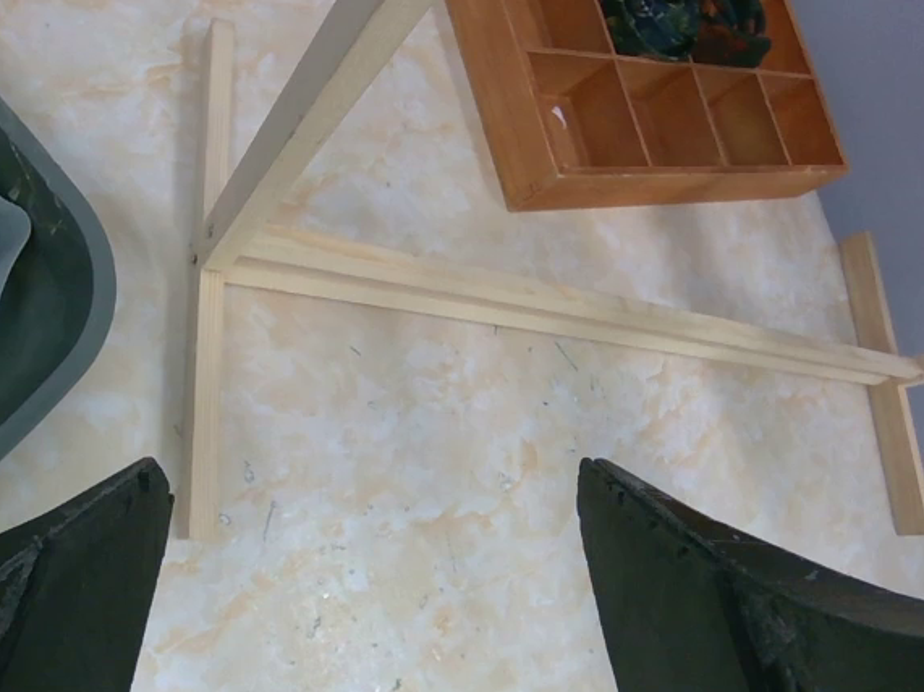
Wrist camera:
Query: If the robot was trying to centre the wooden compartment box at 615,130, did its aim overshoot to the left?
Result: yes
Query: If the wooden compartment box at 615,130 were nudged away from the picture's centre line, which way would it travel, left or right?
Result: right
